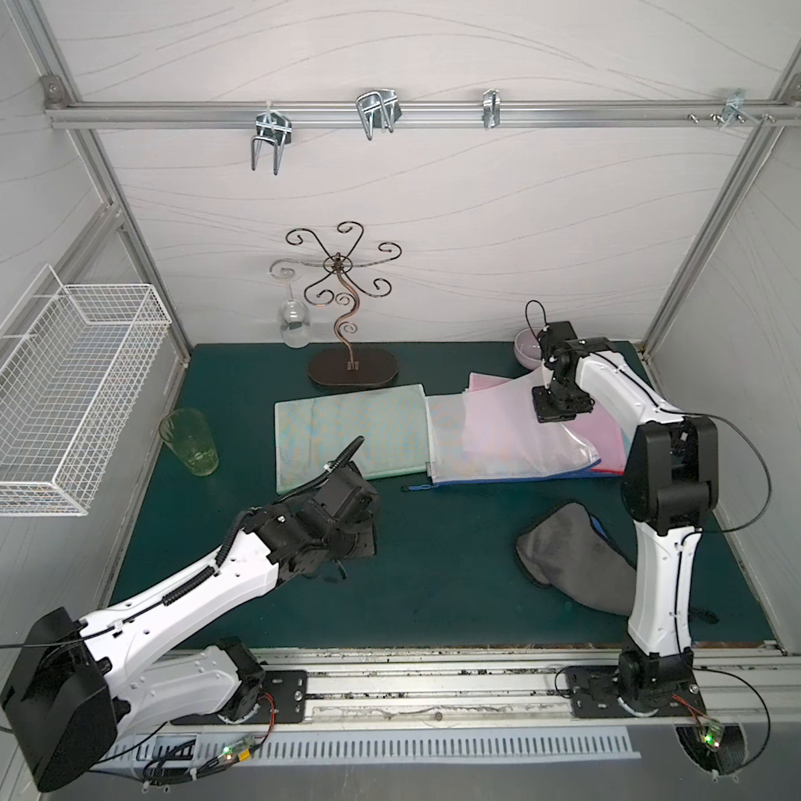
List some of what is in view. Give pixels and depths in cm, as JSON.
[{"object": "green drinking glass", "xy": [186, 432], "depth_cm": 96.3}, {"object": "hanging wine glass", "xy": [294, 316], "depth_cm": 98.0}, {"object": "aluminium base rail", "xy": [388, 689], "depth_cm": 76.5}, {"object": "bronze scroll stand", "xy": [347, 366], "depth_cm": 117.7}]
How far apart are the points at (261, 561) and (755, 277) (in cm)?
98.5
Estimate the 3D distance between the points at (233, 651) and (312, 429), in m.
0.505
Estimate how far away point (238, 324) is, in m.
1.200
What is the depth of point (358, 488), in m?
0.622
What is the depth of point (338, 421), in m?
1.100
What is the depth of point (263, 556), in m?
0.527
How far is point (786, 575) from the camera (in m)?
0.847
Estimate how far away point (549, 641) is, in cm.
81.3
